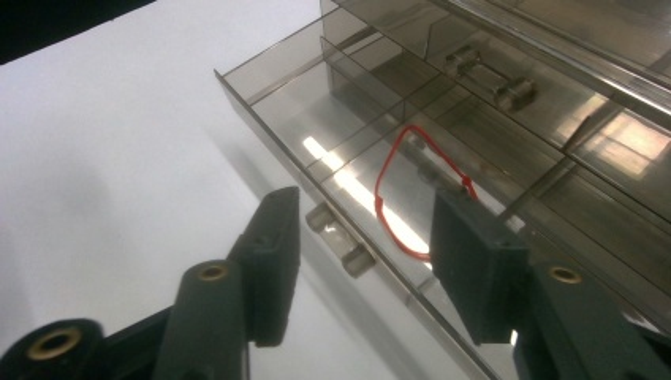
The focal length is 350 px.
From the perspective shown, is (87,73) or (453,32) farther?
(87,73)

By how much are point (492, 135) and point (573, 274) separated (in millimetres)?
183

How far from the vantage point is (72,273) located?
0.197 m

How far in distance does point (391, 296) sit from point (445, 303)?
0.028m

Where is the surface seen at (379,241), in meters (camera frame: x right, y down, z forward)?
(0.025, 0.030, 0.197)

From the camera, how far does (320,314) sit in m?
0.177

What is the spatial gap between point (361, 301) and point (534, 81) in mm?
127

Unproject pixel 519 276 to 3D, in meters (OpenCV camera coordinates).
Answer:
(0.037, 0.017, 0.069)

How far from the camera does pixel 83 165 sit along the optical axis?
239mm

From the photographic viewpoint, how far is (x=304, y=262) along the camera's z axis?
0.634 ft

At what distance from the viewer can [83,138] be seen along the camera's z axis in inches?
9.94

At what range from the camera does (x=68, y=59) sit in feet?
0.998

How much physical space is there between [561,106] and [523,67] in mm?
19

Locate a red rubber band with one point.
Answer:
[396, 203]

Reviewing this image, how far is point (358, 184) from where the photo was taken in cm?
21.9

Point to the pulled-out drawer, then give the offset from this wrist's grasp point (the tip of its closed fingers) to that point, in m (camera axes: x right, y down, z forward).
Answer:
(301, 102), offset (-0.034, -0.073, 0.148)

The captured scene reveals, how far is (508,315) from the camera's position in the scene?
0.235ft

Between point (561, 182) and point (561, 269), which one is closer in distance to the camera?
point (561, 269)

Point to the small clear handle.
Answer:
(341, 238)

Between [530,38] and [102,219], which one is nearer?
[530,38]
